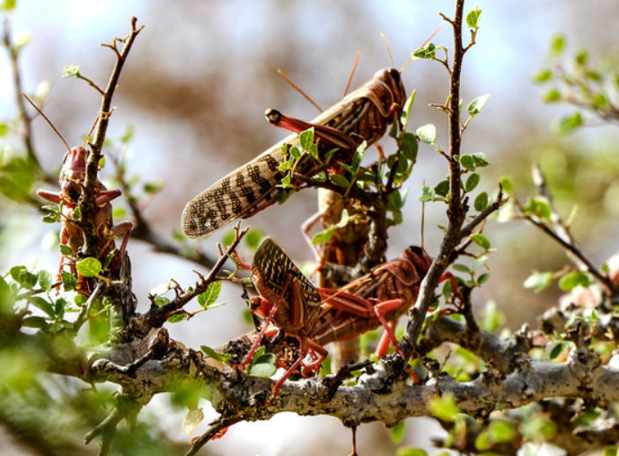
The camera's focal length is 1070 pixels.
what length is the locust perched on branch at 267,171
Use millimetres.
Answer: The object referred to as the locust perched on branch at 267,171 is roughly 70 millimeters long.
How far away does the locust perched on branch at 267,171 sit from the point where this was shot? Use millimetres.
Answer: From where the picture was taken, the locust perched on branch at 267,171 is about 286 millimeters away.
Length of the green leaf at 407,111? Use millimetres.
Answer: The longest side of the green leaf at 407,111 is approximately 10 millimeters.
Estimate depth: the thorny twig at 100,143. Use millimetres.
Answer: In this image, the depth of the thorny twig at 100,143 is roughly 221 millimeters.
